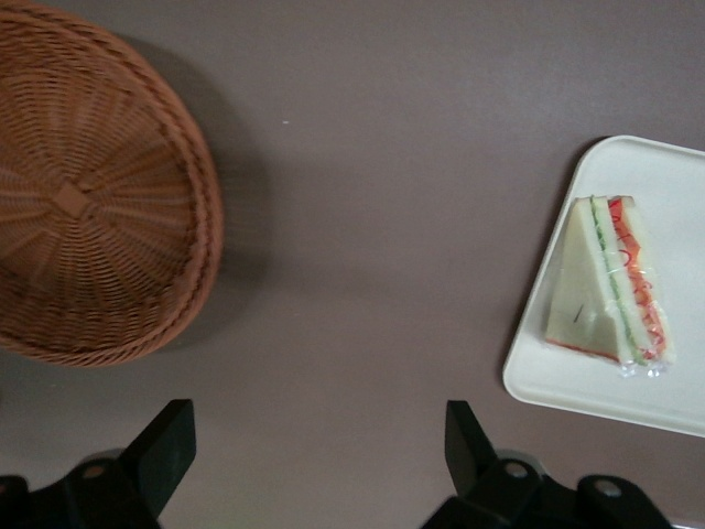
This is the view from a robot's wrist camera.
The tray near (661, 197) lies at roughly 14.6 inches from the camera.
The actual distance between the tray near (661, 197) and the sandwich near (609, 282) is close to 4.7 inches.
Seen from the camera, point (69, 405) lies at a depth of 18.5 inches.
